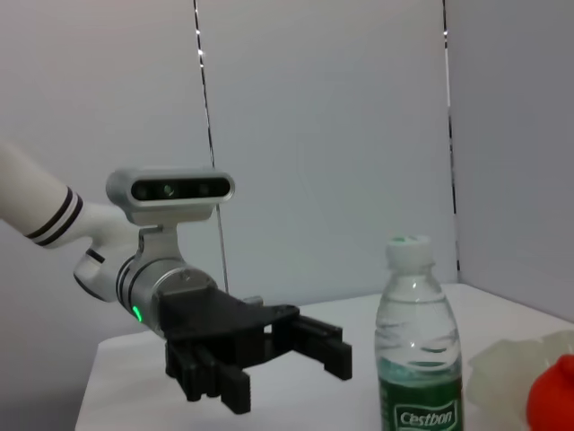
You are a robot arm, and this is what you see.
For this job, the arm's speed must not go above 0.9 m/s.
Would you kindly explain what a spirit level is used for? A spirit level is used to check whether a surface is perfectly horizontal or vertical.
does the spot at (189, 63) exceed 660mm in distance from the camera
Reply YES or NO. YES.
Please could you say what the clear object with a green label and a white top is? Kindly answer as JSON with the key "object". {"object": "bottle"}
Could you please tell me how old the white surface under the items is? I'm afraid I can't tell its age from the photo.
Can you measure the spot at (189, 63) to the point at (552, 399)? Tell me briefly. It's about 666mm.
Would the point at (552, 399) be more than 310mm from the camera in this shot? Reply YES or NO. YES.
Tell me how far it is between the spot at (430, 303) and the bottle at (417, 340). Tell me briefly. I get 27mm.
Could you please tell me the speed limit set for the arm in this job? 0.9 m/s
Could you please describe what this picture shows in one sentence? A white robot arm with a black gripper and a mounted camera reaches over a white table, with a green-labelled water bottle and a partly visible red object beside a pale one on the right.
